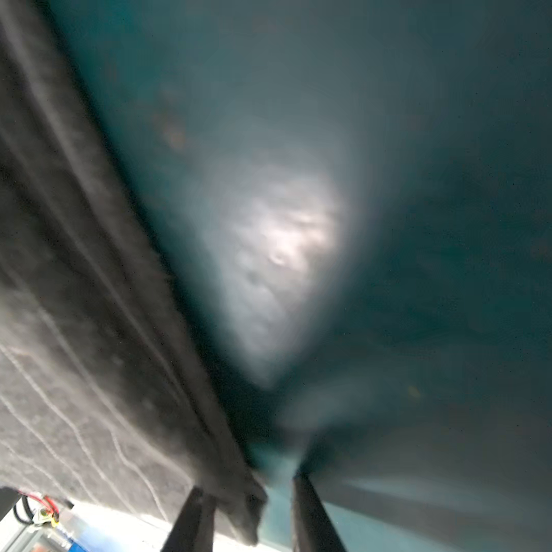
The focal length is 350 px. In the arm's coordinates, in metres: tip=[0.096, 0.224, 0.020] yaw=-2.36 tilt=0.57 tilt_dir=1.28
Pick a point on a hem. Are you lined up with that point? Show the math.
Hem: at (238, 512)
Where the gripper would land: (236, 496)
Gap right in the picture ≈ 0.002 m
Gap up in the picture ≈ -0.005 m
Picture right, in the arm's axes = (cos(yaw), sin(yaw)) = (cos(-2.36), sin(-2.36)) = (-0.710, -0.704)
Picture up, in the arm's axes = (-sin(yaw), cos(yaw)) = (0.704, -0.710)
Move = gap right · picture right + gap up · picture up = 0.002 · (-0.710, -0.704) + (-0.005) · (0.704, -0.710) = (-0.005, 0.002) m
Goal = tip + move = (0.096, 0.224) + (-0.005, 0.002) = (0.091, 0.226) m
Distance to move = √((-0.005)² + 0.002²) = 0.005 m
Lined up (within 0.02 m)? 0.005 < 0.02, so yes
